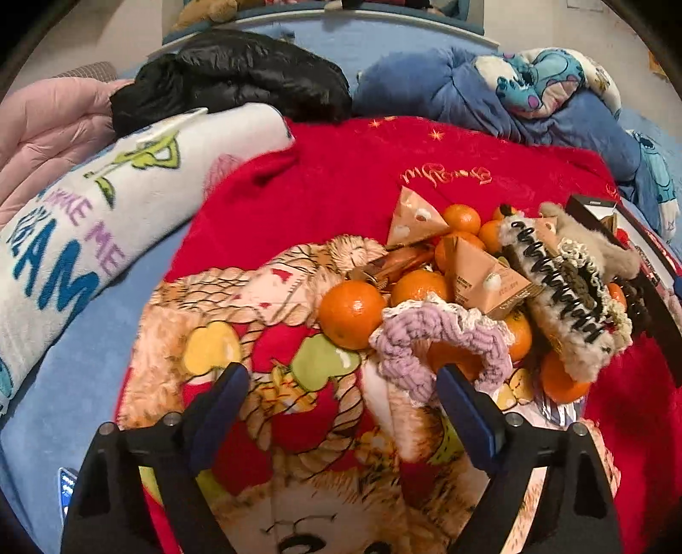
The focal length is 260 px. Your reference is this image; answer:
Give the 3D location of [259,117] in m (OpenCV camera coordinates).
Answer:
(-0.108, -0.230, 0.274)

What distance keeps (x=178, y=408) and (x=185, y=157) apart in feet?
0.802

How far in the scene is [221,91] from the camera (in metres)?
0.393

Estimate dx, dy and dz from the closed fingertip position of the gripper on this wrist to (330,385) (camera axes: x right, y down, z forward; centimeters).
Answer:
(-0.6, 1.4, 0.0)

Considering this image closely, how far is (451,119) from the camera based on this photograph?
1.692 ft

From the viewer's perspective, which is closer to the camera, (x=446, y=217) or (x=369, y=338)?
(x=369, y=338)

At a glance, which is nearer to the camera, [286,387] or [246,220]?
[286,387]

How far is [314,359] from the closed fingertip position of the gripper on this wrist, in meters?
0.017

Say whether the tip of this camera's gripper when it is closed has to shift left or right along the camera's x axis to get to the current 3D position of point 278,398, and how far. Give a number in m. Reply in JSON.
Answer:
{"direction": "left", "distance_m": 0.031}

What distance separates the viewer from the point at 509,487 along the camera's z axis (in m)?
0.041

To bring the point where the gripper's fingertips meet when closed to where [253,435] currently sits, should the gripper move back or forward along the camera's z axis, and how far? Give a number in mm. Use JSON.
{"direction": "back", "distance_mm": 25}

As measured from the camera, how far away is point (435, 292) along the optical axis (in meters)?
0.139

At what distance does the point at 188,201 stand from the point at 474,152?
481 mm

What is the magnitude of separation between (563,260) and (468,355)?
0.374 ft

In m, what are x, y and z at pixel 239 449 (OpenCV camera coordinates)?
(-0.047, 0.073, 0.099)

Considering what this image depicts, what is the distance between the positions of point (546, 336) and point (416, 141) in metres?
0.438

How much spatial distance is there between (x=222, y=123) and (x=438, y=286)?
0.305 metres

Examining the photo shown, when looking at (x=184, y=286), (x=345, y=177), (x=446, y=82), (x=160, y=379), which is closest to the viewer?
(x=160, y=379)

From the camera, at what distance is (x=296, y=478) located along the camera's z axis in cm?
9.6

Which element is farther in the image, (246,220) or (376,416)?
(246,220)

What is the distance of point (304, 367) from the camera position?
13.4cm

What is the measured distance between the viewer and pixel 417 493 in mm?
92

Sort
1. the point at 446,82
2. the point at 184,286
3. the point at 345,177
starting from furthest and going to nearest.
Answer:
the point at 446,82, the point at 345,177, the point at 184,286

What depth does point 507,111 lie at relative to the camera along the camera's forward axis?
1.528ft

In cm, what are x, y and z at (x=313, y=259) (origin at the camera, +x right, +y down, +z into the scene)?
(-1.8, -2.2, 16.9)

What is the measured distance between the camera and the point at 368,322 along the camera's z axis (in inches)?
5.16

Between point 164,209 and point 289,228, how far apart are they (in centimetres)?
13.6
